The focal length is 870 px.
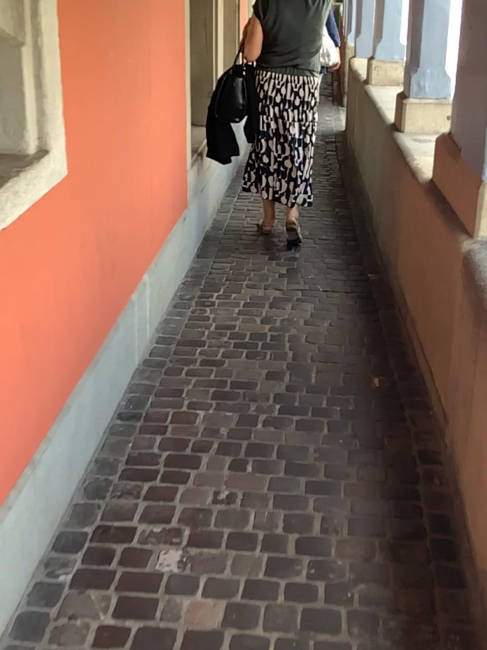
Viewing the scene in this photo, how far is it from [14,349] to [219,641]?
0.81 metres

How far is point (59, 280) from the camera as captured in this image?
2367 mm

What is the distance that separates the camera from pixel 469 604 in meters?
2.10

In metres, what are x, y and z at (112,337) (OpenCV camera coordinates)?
(-0.44, 0.04, 3.02)

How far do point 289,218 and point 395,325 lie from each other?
50.1 inches

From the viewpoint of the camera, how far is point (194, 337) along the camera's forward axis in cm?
366

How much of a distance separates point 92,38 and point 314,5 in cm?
226

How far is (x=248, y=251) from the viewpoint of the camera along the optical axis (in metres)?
4.72

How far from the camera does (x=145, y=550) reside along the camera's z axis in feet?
7.67

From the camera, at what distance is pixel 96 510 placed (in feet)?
8.21

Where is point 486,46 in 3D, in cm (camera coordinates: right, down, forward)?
(71, -81, 246)

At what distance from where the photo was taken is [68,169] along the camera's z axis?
2.42m

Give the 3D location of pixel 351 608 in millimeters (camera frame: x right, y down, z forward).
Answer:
(261, 682, 2141)

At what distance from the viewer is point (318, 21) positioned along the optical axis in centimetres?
459

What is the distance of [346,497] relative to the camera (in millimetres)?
2575
